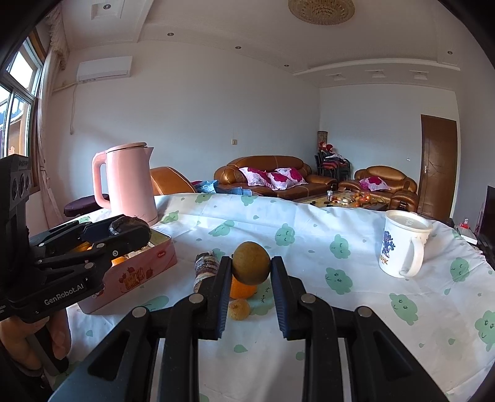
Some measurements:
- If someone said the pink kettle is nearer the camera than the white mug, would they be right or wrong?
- wrong
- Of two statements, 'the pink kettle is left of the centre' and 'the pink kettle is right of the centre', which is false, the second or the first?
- the second
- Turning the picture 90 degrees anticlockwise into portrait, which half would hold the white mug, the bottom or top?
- top
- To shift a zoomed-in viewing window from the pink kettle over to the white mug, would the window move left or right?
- right
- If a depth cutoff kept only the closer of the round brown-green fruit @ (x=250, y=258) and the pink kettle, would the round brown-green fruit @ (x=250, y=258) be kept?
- yes
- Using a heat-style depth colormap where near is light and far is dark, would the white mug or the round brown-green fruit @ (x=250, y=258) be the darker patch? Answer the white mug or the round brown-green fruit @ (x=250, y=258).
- the white mug
